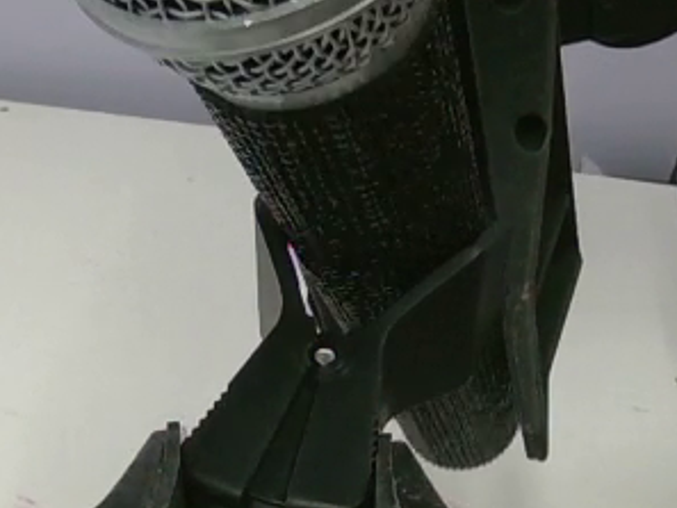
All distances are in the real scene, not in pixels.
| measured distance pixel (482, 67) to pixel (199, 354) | 39.2 cm |
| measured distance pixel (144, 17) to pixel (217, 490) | 7.0 cm |
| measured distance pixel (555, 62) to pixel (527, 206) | 3.5 cm |
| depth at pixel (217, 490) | 13.5 cm |
